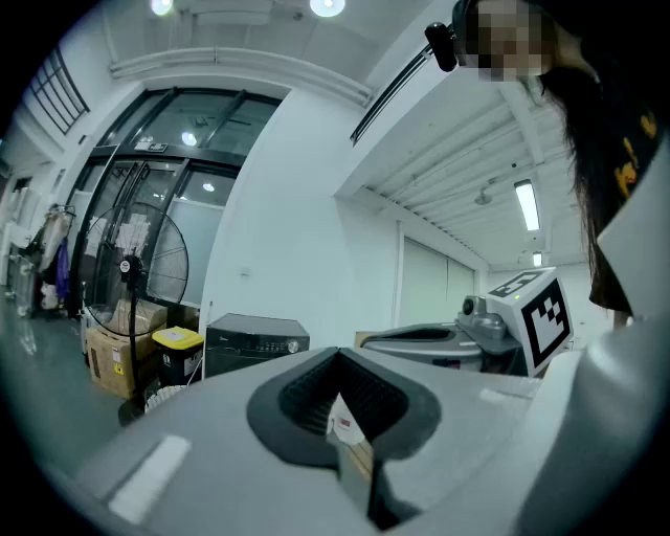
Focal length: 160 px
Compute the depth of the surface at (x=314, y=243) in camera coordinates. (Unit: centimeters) It's roughly 174.3 cm from the lens.
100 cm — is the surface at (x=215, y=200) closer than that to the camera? No.
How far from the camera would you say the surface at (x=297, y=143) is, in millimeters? About 1759 mm.
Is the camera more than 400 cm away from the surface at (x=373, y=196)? No.
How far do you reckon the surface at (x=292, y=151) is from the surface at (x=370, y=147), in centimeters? That's roughly 111.0 cm.
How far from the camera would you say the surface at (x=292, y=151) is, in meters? The depth is 1.722 m.
